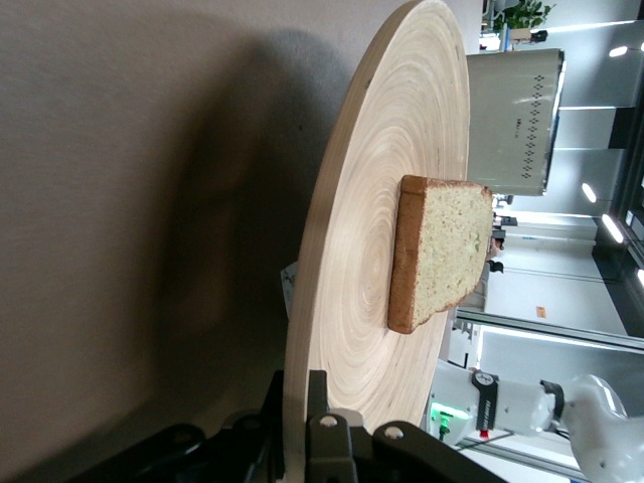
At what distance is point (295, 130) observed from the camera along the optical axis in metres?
0.21

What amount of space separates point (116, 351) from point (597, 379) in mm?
1005

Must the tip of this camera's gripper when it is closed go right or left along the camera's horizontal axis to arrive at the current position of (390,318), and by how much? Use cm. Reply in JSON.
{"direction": "right", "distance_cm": 5.4}

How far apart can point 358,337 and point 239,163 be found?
0.12 metres

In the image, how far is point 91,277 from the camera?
4.20 inches

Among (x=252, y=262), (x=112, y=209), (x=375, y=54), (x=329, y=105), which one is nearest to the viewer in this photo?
(x=112, y=209)

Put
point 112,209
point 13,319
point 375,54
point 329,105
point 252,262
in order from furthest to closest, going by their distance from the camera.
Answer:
point 329,105 > point 252,262 > point 375,54 > point 112,209 > point 13,319

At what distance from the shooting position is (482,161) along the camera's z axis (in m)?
0.69

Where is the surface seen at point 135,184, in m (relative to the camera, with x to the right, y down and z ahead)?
(-0.057, -0.018, 0.117)

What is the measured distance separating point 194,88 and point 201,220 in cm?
4.7

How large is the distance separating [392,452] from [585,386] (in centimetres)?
92.3

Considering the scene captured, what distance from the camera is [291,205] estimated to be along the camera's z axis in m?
0.21

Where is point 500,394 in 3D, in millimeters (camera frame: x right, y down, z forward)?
(376, 319, 829)

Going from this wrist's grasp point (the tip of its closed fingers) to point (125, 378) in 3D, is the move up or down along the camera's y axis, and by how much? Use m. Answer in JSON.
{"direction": "up", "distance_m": 0.021}

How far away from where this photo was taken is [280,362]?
21.6 centimetres

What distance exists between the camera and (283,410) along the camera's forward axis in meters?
0.11

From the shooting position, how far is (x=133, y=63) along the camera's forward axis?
0.11 m

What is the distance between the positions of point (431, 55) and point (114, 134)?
17.8cm

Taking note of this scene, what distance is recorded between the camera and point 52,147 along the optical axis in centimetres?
9.4

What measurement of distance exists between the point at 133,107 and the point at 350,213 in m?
0.11

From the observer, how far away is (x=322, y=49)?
22.6 centimetres

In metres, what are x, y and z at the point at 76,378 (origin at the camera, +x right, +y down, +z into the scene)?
(-0.068, 0.036, 0.105)

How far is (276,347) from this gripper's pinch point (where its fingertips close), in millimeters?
49

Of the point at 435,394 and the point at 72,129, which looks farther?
the point at 435,394

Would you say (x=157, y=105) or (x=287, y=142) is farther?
(x=287, y=142)

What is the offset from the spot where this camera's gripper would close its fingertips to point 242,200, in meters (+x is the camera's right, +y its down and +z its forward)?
(-0.025, -0.082, 0.004)
